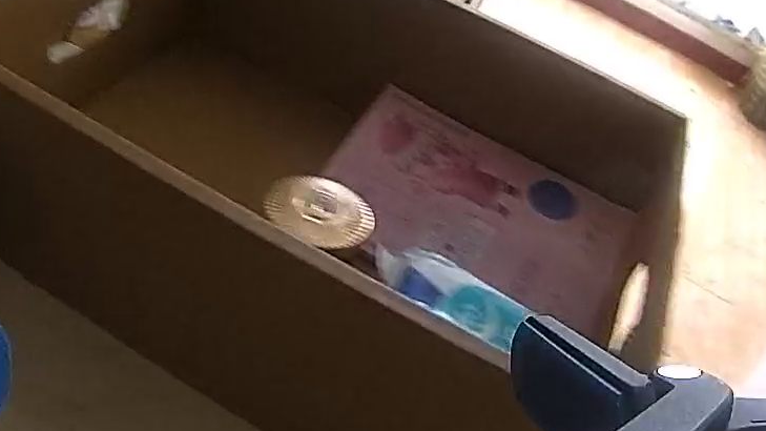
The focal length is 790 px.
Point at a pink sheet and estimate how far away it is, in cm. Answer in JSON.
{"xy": [481, 190], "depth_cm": 47.2}
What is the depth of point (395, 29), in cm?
51.9
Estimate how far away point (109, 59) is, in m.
0.514
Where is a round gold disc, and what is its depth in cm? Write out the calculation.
Position in the image: (321, 208)
Endpoints: (270, 187), (369, 237)
Size in the image = sqrt((369 - 270)^2 + (237 - 187)^2) = 111 px
True size: about 5.8 cm
Distance = focal length * true size / size in the image = 790 * 5.8 / 111 = 41.3 cm
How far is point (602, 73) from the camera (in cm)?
46.7
